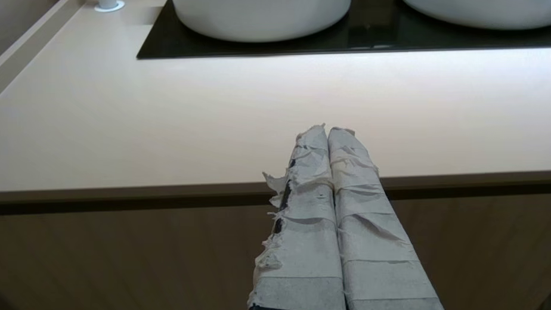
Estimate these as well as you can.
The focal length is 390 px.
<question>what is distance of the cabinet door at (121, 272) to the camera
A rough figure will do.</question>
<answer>~52 cm</answer>
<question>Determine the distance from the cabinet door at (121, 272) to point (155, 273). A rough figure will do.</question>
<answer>~4 cm</answer>
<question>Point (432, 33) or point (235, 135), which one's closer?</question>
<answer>point (235, 135)</answer>
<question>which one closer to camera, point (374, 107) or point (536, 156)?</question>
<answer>point (536, 156)</answer>
